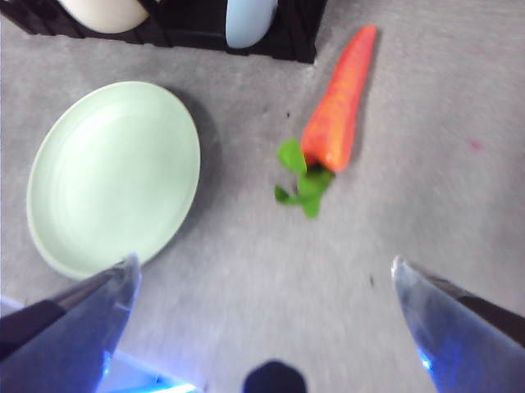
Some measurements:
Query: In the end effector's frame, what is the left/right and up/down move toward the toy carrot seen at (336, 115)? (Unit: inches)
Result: right: 2.2 inches, up: 1.0 inches
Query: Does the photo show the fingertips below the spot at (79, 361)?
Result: no
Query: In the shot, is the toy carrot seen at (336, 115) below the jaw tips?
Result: no
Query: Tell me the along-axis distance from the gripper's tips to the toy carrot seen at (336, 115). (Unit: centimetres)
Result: 18.7 centimetres
